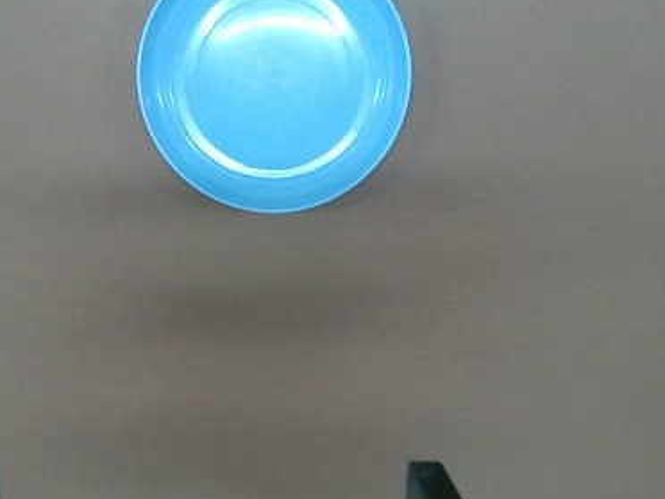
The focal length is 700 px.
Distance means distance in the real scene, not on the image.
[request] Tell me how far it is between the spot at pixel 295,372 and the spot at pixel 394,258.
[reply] 12.4 centimeters
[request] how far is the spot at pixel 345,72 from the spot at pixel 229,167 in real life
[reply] 11.1 centimeters
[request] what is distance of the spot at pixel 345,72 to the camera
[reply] 51.2 centimeters
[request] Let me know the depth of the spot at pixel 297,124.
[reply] 51.9 centimeters
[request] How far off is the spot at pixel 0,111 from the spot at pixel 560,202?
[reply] 43.8 centimeters
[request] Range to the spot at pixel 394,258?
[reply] 55.7 centimeters
